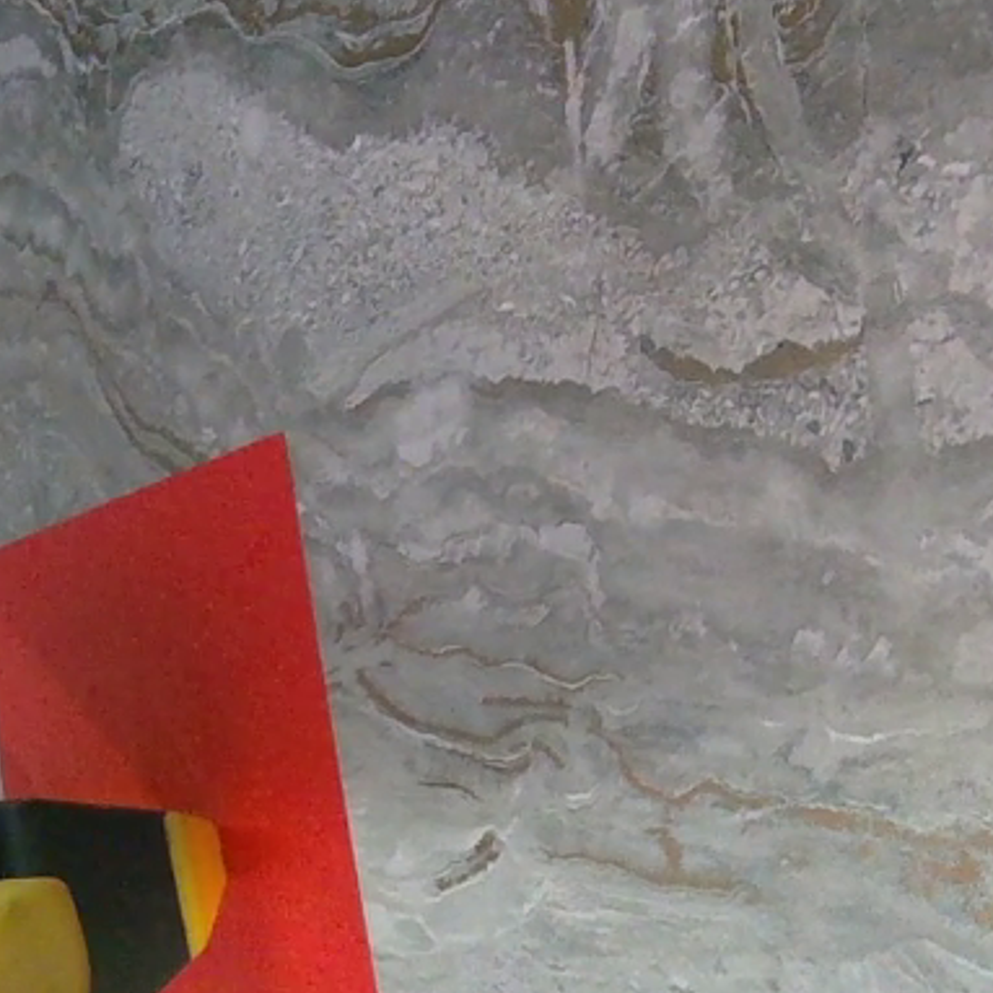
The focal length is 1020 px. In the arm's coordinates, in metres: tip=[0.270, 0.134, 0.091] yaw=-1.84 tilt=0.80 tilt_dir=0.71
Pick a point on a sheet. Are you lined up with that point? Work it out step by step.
Sheet: at (164, 696)
Where the gripper would land if it went straight down: (909, 758)
Error right in the picture ≈ -0.214 m
Error up in the picture ≈ -0.012 m (measured in the arm's xy plane; from this camera angle, the point appears above the landing spot)
Picture right, in the arm's axes = (cos(yaw), sin(yaw)) = (cos(-1.84), sin(-1.84)) = (-0.266, -0.964)
Picture up, in the arm's axes = (-sin(yaw), cos(yaw)) = (0.964, -0.266)
Move = error right × picture right + error up × picture up = -0.214 × (-0.266, -0.964) + (-0.012) × (0.964, -0.266) = (0.045, 0.209) m
Target = tip + move = (0.270, 0.134) + (0.045, 0.209) = (0.315, 0.343) m
Distance to move = √(0.045² + 0.209²) = 0.214 m
Lined up (within 0.02 m)? 0.214 ≥ 0.02, so no
